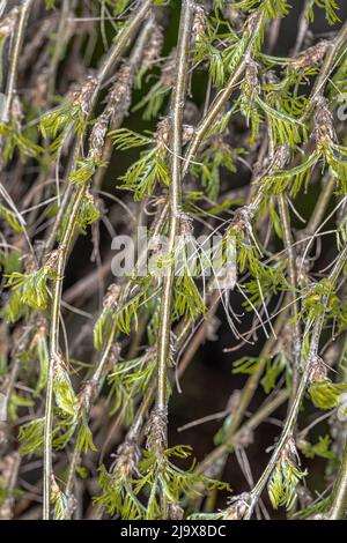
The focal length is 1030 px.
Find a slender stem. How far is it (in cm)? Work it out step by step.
Position in the image: (293, 285)
Opposite edges: (283, 193), (293, 396)
Apparent size = √((293 - 283)² + (396 - 193)²) = 203 px
Actual size ≈ 6.3 cm
Distance = focal length · actual size / apparent size = 1030 · 6.3 / 203 = 32.0 cm
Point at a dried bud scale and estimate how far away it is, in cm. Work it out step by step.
Position in the image: (323, 123)
Opposite edges: (320, 97), (326, 144)
Apparent size = √((326 - 320)² + (144 - 97)²) = 47 px
Actual size ≈ 1.3 cm
Distance = focal length · actual size / apparent size = 1030 · 1.3 / 47 = 28.5 cm
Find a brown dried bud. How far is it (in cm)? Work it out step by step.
Position in the image: (120, 93)
Opposite edges: (113, 119), (126, 65)
Apparent size = √((126 - 113)² + (119 - 65)²) = 56 px
Actual size ≈ 1.7 cm
Distance = focal length · actual size / apparent size = 1030 · 1.7 / 56 = 31.3 cm
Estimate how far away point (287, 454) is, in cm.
28.7
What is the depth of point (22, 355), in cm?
35.5
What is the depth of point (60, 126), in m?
0.31
